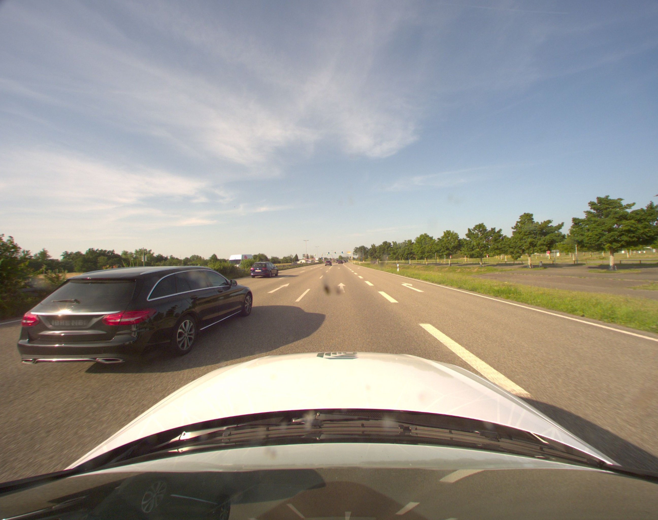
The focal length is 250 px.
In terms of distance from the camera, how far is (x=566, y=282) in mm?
22450

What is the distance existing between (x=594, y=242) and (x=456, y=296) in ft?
94.9

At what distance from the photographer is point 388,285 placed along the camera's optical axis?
14765 millimetres

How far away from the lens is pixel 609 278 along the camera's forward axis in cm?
2226

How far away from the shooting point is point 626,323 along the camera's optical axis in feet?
18.0

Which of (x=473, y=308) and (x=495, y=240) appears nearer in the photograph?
(x=473, y=308)

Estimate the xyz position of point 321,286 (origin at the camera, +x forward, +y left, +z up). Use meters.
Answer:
(14.42, 0.72, -1.60)

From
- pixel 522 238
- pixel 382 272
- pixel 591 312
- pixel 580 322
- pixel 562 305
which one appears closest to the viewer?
pixel 580 322

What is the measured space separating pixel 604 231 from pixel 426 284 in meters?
25.9

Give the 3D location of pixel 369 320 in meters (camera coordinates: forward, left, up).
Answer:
(6.12, -0.89, -1.52)

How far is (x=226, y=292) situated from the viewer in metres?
5.63

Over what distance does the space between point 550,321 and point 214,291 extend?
7.77 metres

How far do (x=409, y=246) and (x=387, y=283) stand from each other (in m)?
60.2

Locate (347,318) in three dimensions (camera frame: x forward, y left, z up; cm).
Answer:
(638, -36, -153)

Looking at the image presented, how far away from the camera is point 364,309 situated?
746cm

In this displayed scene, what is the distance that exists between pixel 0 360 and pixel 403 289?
1203cm

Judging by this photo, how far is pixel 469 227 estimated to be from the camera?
47.1 meters

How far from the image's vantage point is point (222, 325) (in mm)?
5489

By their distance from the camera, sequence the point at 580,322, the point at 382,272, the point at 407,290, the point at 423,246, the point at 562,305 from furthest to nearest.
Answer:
1. the point at 423,246
2. the point at 382,272
3. the point at 407,290
4. the point at 562,305
5. the point at 580,322

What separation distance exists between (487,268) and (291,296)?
1748 inches

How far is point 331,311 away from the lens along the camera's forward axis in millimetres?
7257

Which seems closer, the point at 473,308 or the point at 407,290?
the point at 473,308

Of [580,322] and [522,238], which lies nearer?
[580,322]
